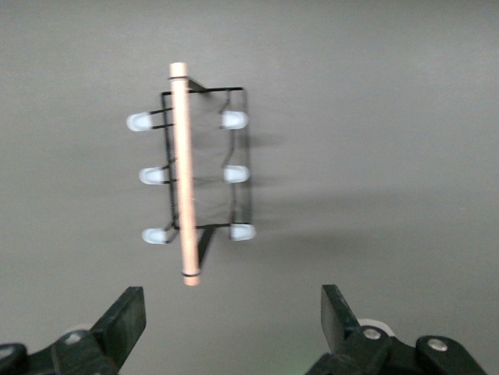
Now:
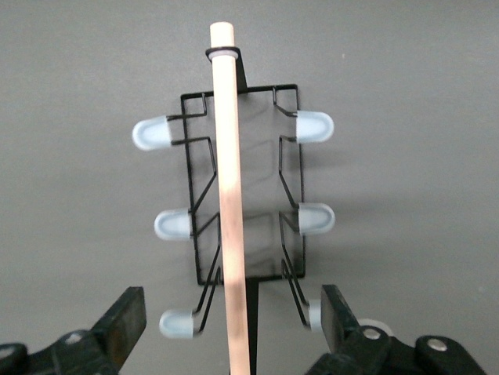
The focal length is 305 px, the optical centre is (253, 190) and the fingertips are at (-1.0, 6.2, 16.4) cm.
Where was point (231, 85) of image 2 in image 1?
[184, 104]
